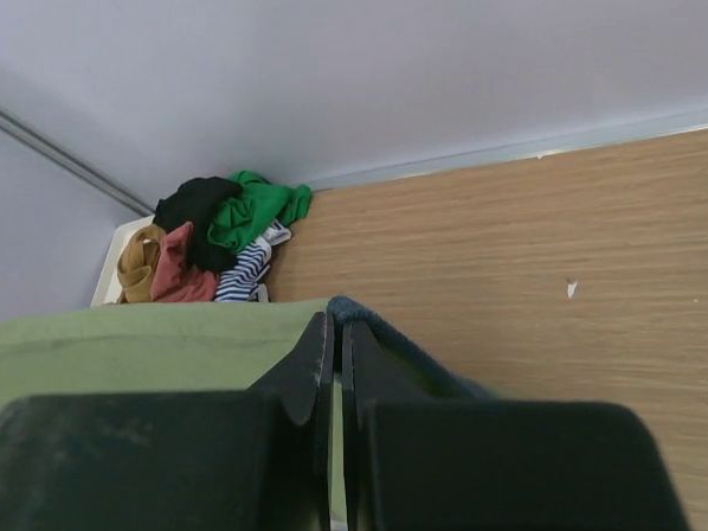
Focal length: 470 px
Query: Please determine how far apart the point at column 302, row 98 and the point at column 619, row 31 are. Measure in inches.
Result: 15.0
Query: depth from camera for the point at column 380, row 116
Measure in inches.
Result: 25.3
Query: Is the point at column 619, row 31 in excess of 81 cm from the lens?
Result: no
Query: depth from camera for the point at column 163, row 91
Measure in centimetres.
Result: 66.4
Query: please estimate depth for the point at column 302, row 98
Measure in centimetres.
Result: 63.4
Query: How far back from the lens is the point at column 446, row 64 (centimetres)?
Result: 54.6
